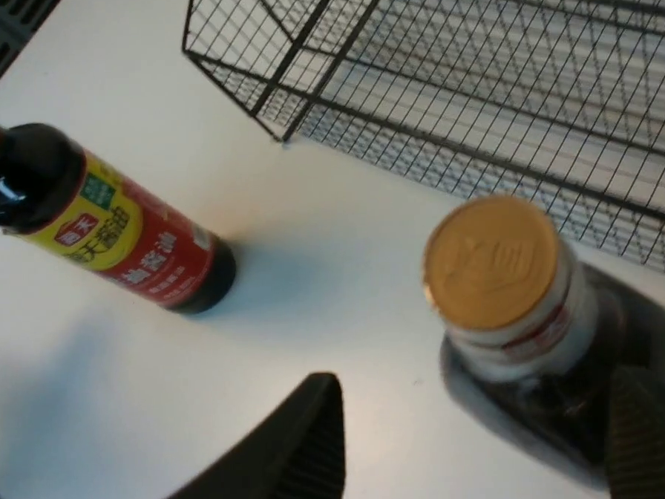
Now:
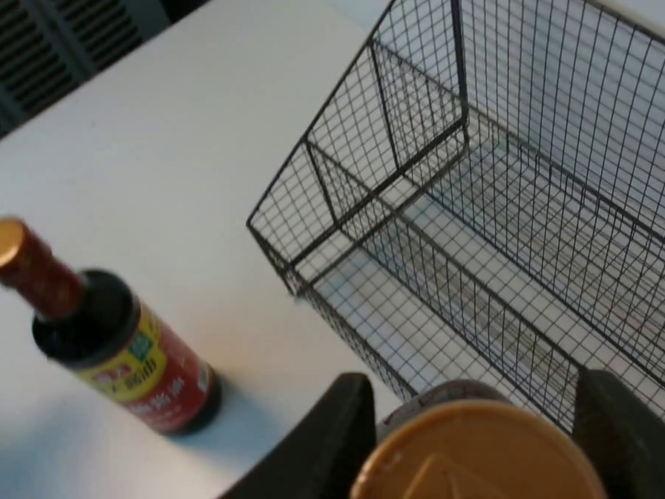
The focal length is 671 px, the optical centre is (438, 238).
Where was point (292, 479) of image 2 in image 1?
on the gripper
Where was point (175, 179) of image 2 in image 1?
[132, 76]
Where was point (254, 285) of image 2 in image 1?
[238, 146]
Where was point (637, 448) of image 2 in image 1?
on the gripper
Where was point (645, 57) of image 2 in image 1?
out of view
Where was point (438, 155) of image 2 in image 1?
out of view
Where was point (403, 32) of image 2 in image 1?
out of view
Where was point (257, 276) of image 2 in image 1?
[239, 136]
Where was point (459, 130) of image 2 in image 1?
out of view
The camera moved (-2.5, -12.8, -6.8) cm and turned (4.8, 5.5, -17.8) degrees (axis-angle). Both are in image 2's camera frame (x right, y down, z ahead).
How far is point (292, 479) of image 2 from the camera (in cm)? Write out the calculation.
Match in image 1: it moves with the camera, so can't triangulate
Estimated depth ≈ 7.3 cm
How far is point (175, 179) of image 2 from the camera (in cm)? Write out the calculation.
Match in image 1: (132, 76)
Lens distortion: small
Without the rotation = (132, 76) rotated by (-4.8, -5.5, 17.8) degrees = (118, 31)
Parallax in y = 31 - 179 = -148 px
Pixels from centre = 31 - 238 = -207 px
Depth = (focal length · move down - pixels from centre · move ahead) / parallax = (671 · (-12.8) - (-207) · (-6.8)) / (-148) = (-8588.8 - 1407.6) / (-148) = -9996.4 / (-148) = 67.5 cm
